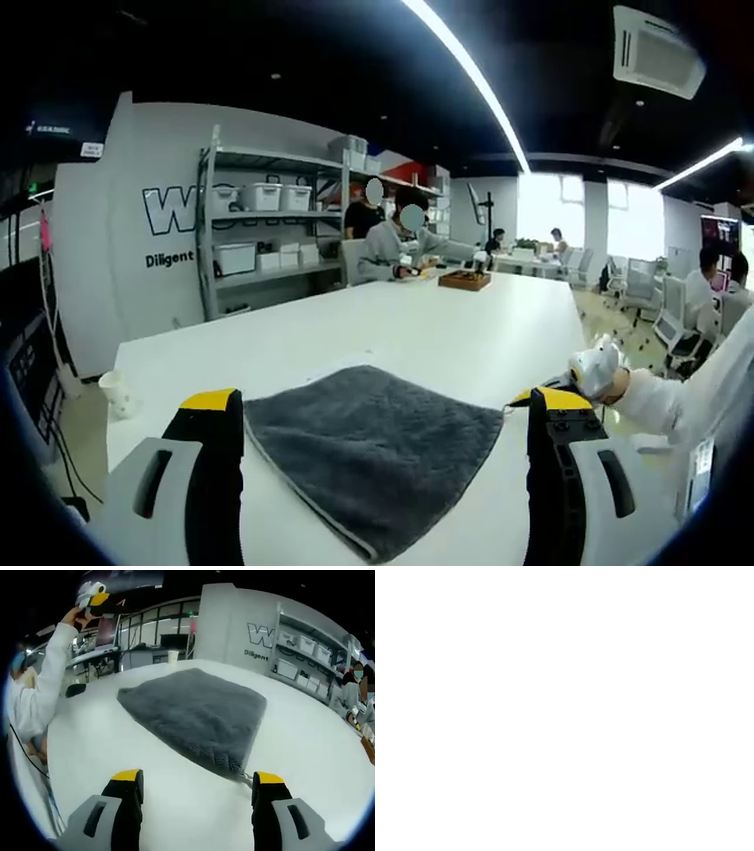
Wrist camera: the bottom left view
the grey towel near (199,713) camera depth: 235 millimeters
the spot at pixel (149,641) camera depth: 3810 millimeters
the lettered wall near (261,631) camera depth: 1806 millimeters
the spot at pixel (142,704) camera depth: 241 millimeters
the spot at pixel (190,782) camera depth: 130 millimeters
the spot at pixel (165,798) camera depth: 109 millimeters
